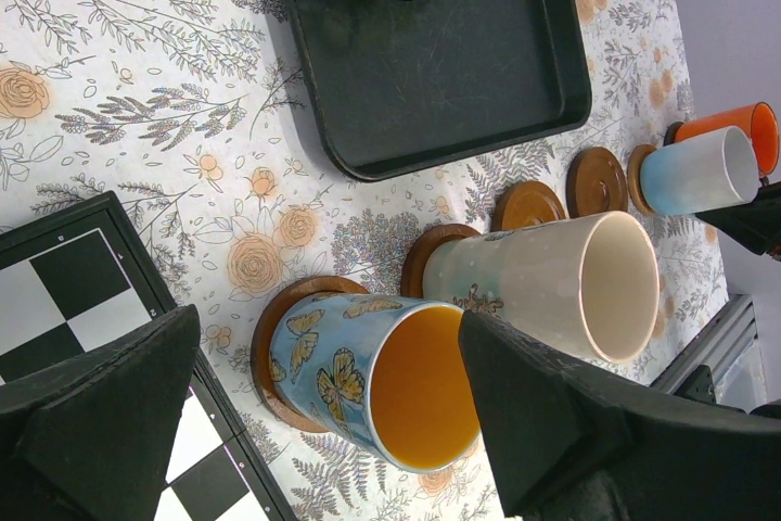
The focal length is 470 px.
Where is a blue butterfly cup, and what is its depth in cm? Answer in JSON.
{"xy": [368, 371], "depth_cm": 20.9}
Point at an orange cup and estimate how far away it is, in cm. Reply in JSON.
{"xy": [755, 118], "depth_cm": 56.1}
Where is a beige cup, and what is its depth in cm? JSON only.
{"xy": [560, 276], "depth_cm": 26.6}
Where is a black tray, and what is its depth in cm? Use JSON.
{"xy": [448, 80], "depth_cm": 40.9}
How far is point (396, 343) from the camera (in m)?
0.275
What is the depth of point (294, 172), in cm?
32.9
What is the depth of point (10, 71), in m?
0.241
